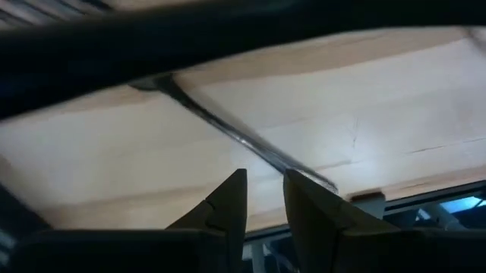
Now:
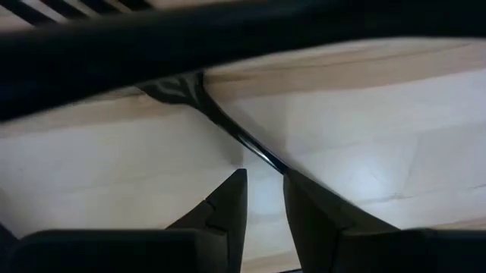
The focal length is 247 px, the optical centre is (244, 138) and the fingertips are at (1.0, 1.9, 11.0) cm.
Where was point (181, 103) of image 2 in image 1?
[155, 90]
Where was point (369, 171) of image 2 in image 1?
[320, 142]
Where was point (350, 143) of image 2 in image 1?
[302, 119]
